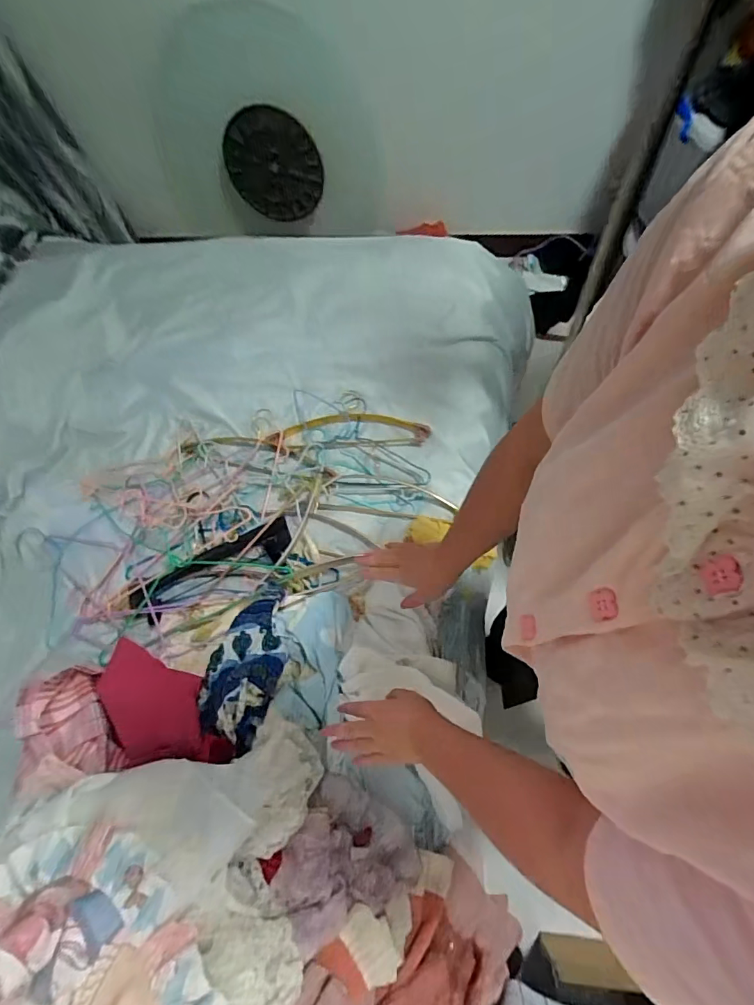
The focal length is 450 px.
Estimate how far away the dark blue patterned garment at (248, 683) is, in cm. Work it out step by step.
Endpoints: (281, 592), (215, 735)
Physical size ≈ 25.9 cm
Size in pixels = √((281 − 215)² + (735 − 592)²) = 157 px
Depth = focal length × physical size / size in pixels = 450 × 25.9 / 157 = 74.2 cm
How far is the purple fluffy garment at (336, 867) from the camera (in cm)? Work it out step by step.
Endpoints: (291, 931), (408, 830)
Physical size ≈ 21.3 cm
Size in pixels = √((408 − 291)² + (931 − 830)²) = 155 px
Depth = focal length × physical size / size in pixels = 450 × 21.3 / 155 = 61.8 cm
